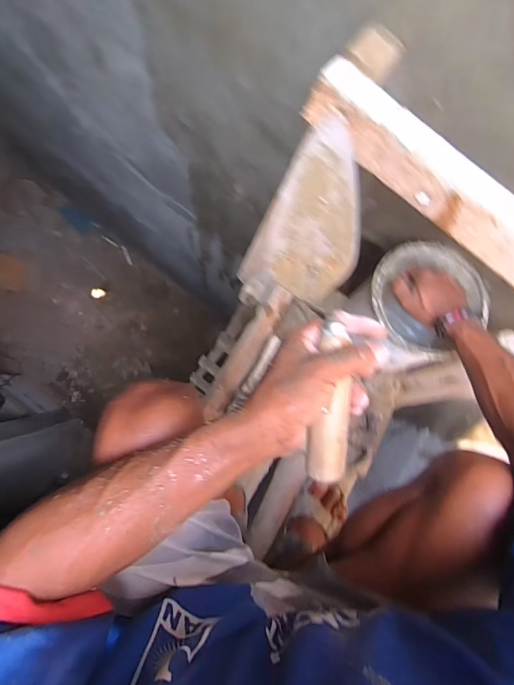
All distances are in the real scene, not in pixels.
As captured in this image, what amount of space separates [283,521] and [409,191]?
57.0 centimetres

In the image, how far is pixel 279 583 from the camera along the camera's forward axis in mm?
519

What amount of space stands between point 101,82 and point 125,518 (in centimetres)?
109.2

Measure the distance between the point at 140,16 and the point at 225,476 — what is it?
0.772m

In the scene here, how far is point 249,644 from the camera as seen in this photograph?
0.298 metres

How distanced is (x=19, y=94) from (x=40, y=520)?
89.52 inches

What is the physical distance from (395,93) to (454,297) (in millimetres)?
288

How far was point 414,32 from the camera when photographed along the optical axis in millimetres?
399

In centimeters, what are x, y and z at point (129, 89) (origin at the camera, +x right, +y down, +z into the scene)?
(-29.7, -59.0, 93.4)

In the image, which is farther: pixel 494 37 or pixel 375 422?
pixel 375 422

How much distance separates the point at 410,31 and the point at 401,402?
2.282 feet

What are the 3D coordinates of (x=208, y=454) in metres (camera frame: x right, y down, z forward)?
(-0.035, 0.080, 0.285)

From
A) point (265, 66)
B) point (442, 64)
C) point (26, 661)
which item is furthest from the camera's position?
point (265, 66)

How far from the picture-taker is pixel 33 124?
206.3cm

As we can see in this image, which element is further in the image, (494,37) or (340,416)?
(494,37)

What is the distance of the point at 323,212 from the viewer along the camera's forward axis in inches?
12.81

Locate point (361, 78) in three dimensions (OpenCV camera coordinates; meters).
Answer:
(0.103, -0.261, 0.396)

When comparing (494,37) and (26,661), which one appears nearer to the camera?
(26,661)

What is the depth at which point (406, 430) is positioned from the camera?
1.443m

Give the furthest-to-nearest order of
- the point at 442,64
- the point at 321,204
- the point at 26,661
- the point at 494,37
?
the point at 442,64
the point at 494,37
the point at 321,204
the point at 26,661

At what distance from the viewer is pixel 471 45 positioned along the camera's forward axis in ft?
1.226

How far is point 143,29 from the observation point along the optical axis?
2.302ft

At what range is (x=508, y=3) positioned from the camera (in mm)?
331
